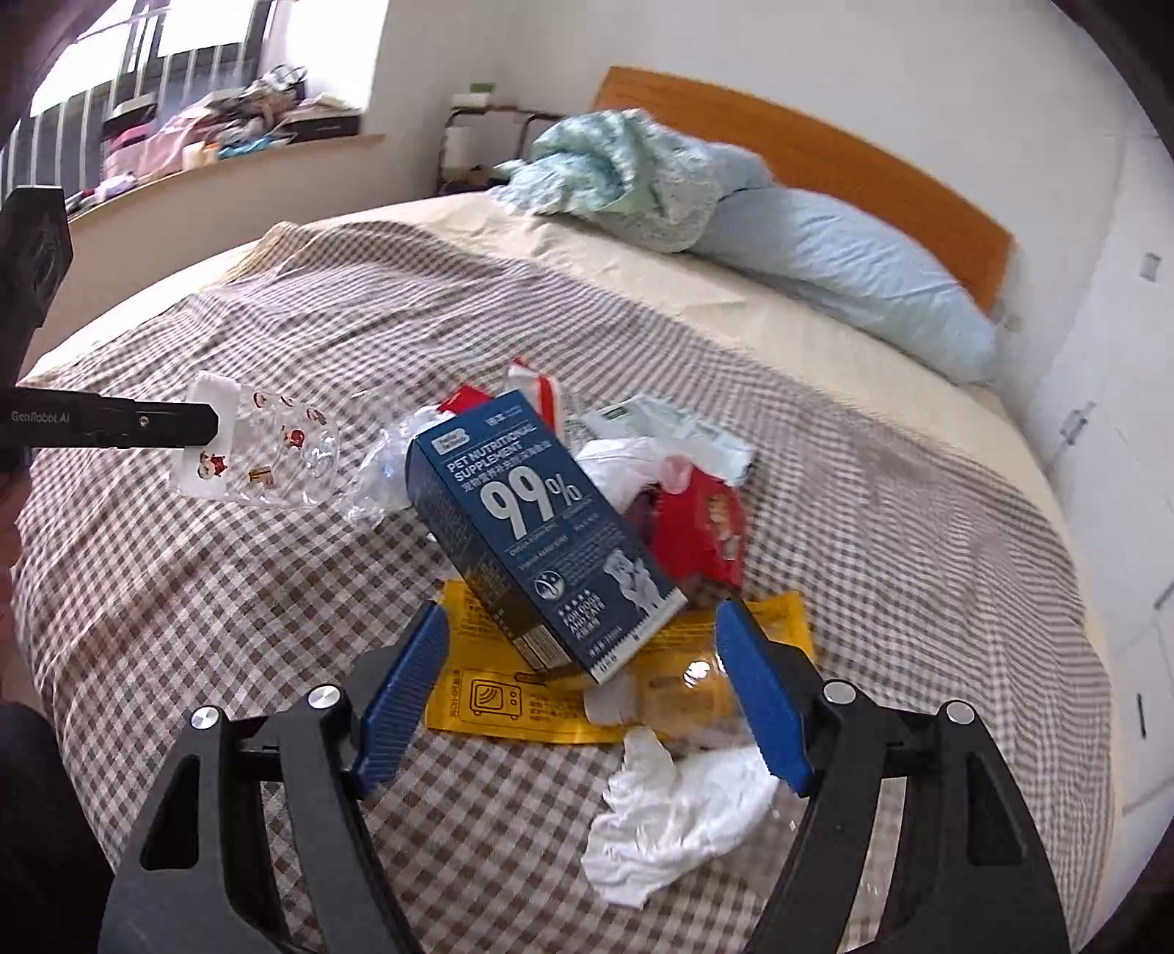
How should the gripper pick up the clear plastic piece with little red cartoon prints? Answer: Pinch it lightly to avoid crushing it
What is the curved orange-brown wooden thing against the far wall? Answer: It is the headboard of the bed.
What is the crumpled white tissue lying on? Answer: The checkered bed cover
What's the actual width across the dark blue carton at 536,544? (in mm) Number only. Answer: 77
